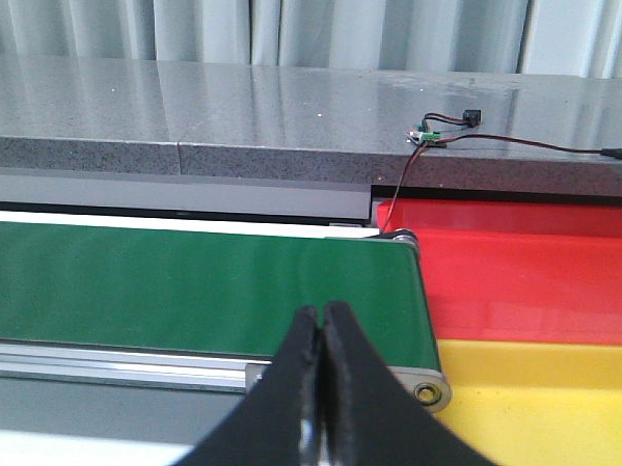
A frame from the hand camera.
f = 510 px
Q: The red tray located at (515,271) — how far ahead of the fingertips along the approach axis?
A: 36.5 centimetres
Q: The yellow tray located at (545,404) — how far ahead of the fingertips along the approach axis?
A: 18.6 centimetres
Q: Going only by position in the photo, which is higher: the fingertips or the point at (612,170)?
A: the point at (612,170)
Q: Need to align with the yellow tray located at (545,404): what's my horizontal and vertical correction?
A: 15.2 centimetres to the right, 18.1 centimetres down
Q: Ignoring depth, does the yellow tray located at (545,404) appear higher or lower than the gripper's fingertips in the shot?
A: lower
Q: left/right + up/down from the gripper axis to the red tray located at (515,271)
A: 19.4 centimetres to the right, 17.3 centimetres down
